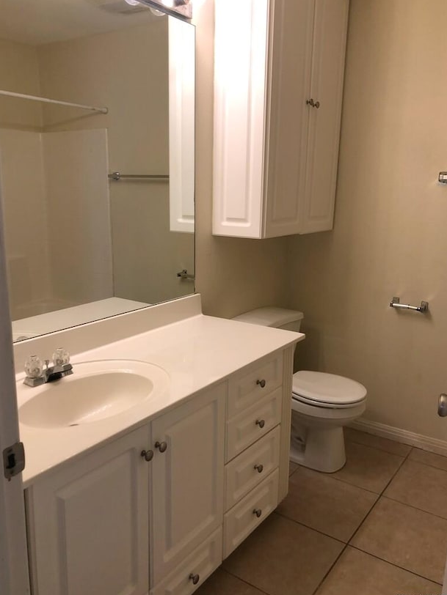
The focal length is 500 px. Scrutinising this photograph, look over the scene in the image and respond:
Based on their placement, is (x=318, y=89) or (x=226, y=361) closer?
(x=226, y=361)

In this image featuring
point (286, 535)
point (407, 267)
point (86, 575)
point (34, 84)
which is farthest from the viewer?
point (407, 267)

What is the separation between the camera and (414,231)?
2471 mm

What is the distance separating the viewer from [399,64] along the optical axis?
2.39 m

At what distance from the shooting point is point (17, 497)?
0.74m

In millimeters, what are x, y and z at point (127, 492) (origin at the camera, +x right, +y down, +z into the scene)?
(-238, 484, 1226)

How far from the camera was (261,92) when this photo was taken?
1955mm

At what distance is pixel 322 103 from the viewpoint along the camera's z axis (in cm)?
236

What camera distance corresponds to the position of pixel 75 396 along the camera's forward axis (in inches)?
57.7

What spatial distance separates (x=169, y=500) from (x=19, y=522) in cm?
67

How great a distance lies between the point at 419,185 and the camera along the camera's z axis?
2419 millimetres

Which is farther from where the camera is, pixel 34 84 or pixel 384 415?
pixel 384 415

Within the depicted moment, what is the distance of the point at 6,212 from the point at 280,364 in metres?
1.06

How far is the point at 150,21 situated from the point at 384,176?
52.9 inches

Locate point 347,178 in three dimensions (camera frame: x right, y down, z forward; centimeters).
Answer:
(66, -63, 262)

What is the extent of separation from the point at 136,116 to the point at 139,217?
0.37 meters

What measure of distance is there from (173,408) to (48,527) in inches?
16.2

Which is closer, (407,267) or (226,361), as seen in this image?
(226,361)

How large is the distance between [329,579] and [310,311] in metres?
1.47

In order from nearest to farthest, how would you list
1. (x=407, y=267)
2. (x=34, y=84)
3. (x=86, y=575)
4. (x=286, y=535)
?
1. (x=86, y=575)
2. (x=34, y=84)
3. (x=286, y=535)
4. (x=407, y=267)

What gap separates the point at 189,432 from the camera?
4.64 feet

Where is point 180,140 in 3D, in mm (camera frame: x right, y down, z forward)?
(-175, -637, 2010)

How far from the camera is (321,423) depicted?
227cm
